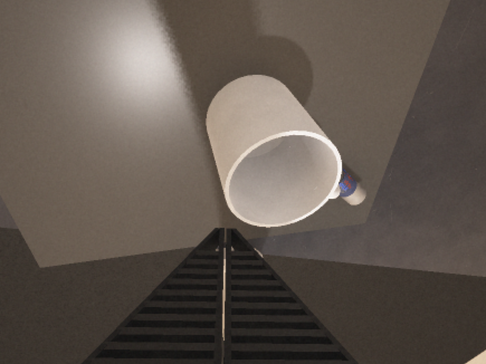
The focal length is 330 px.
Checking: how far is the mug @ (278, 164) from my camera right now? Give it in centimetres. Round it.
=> Roughly 33 cm.
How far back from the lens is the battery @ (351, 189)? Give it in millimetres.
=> Approximately 381 mm.
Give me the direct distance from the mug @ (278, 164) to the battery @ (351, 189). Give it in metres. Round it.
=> Around 0.11 m, point to point.
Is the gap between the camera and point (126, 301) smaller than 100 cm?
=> No.
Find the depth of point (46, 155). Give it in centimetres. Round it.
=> Depth: 30 cm.
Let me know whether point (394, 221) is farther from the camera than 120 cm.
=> No.
